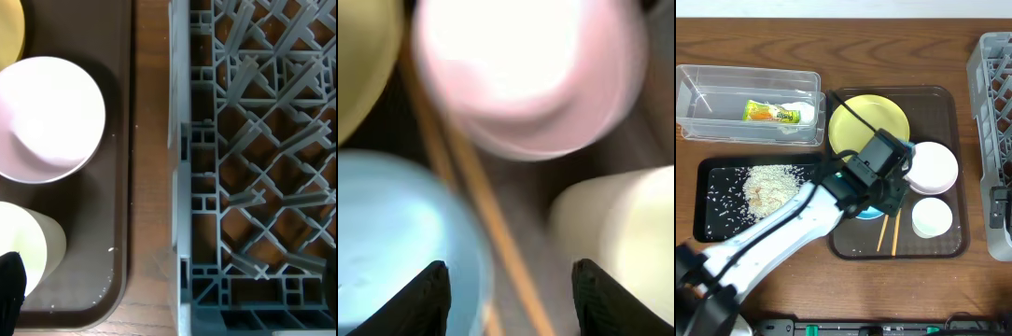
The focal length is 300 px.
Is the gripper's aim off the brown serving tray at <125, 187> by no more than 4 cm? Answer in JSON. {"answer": false}
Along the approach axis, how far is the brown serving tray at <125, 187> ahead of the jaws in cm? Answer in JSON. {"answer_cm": 19.6}
